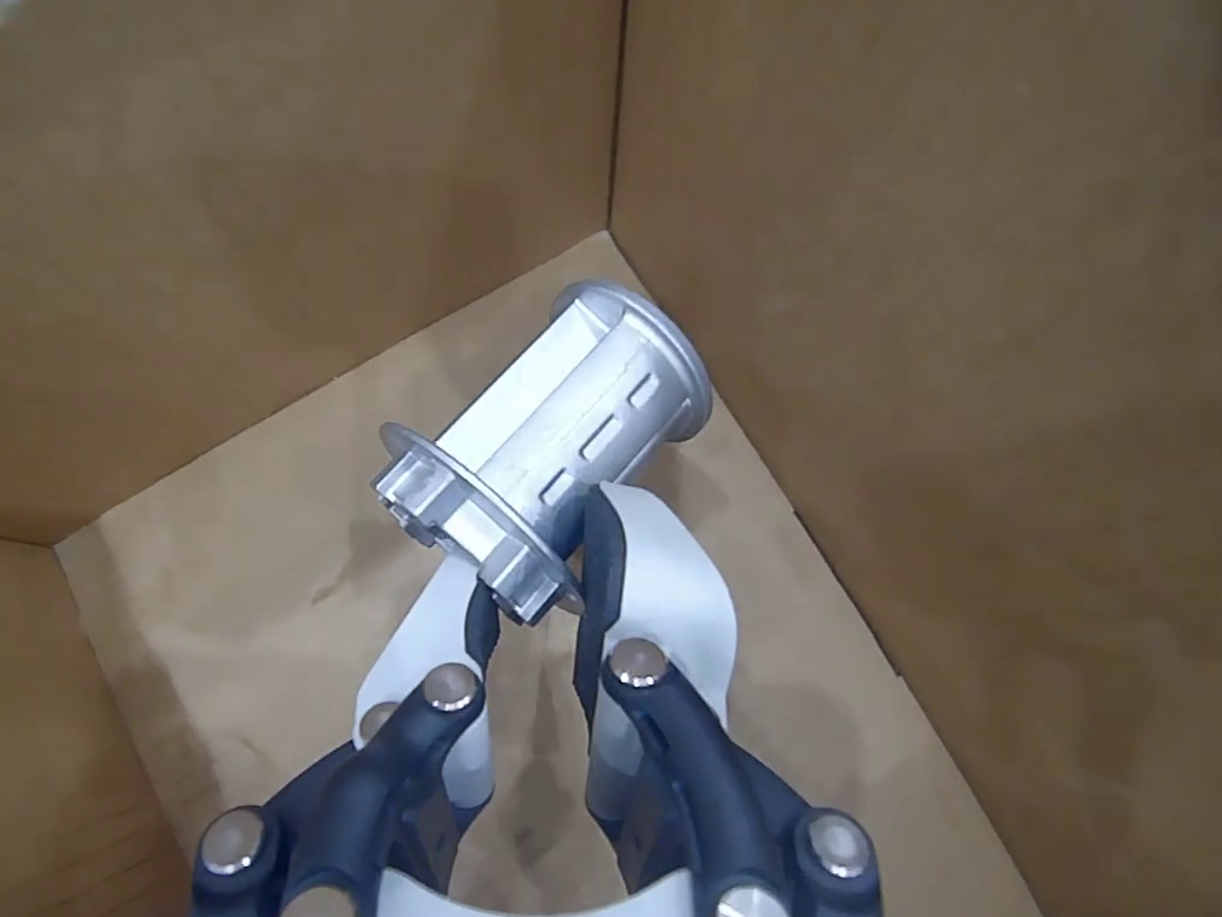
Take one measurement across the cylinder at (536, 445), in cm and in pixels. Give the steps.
Physical size ≈ 6.5 cm
Edges: (451, 551), (652, 304)
Size in pixels = √((652 - 451)² + (551 - 304)²) = 318 px
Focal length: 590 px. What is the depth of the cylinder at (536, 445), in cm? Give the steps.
Distance = focal length · physical size / size in pixels = 590 · 6.5 / 318 = 12.1 cm
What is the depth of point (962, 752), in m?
0.164
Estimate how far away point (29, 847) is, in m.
0.122
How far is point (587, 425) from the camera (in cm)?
12.1
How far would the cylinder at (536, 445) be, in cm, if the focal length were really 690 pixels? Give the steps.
Distance = focal length · physical size / size in pixels = 690 · 6.5 / 318 = 14.1 cm
